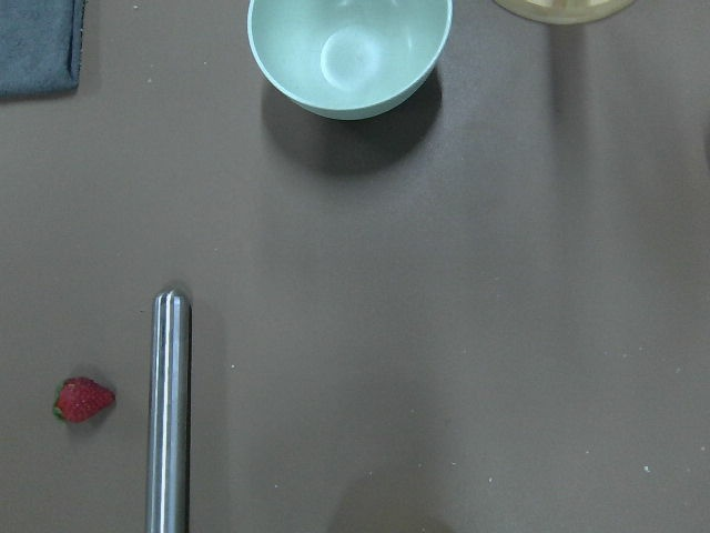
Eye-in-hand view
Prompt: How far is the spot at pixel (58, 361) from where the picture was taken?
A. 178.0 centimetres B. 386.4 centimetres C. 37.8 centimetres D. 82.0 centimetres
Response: C

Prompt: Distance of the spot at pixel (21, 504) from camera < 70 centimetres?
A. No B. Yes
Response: B

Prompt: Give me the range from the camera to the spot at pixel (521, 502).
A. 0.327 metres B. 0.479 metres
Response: A

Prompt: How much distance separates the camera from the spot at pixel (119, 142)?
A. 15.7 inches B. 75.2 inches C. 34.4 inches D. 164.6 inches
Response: A

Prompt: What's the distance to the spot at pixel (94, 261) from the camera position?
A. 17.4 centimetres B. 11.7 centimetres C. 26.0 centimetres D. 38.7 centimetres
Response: D

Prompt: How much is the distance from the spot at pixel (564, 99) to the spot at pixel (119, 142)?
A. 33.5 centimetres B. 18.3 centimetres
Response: A

